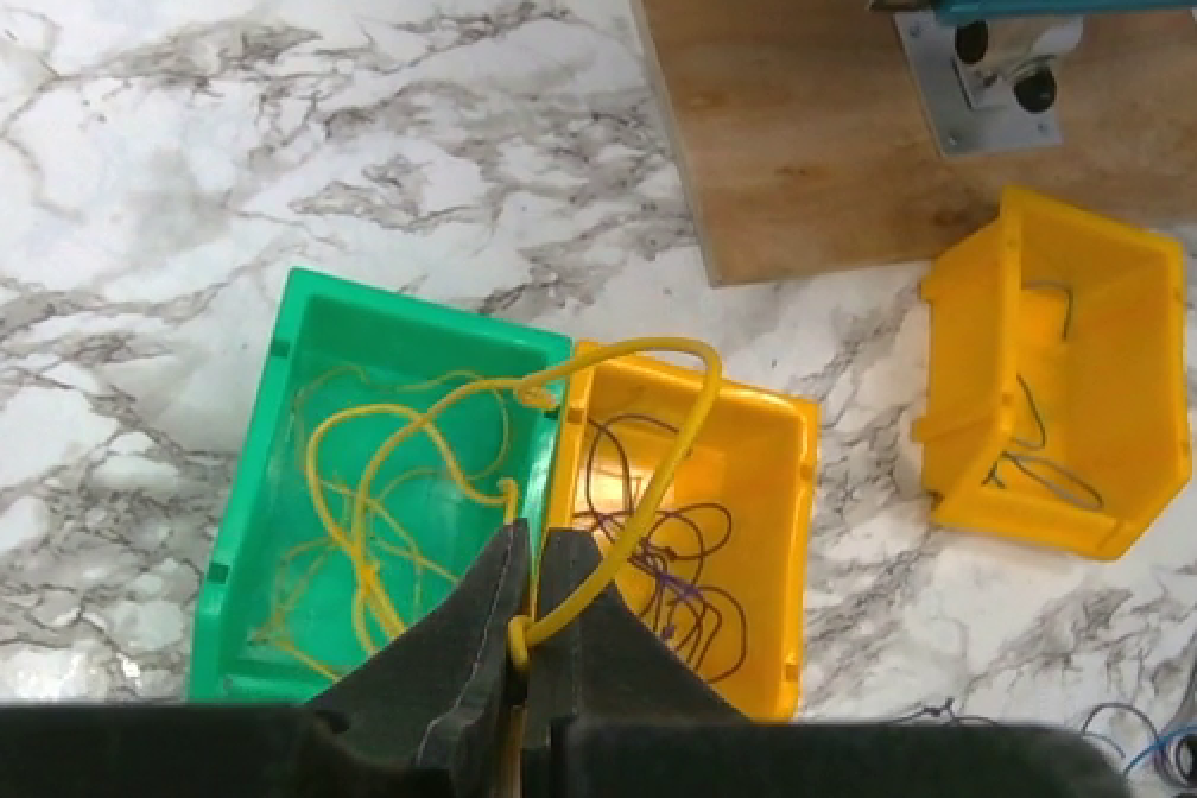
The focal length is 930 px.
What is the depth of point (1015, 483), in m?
0.542
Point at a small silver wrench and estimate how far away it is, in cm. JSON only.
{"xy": [1188, 761], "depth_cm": 53.6}
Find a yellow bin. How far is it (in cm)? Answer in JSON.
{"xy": [1050, 433], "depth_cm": 55.7}
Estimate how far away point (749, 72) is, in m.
0.544
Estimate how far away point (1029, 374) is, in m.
0.565
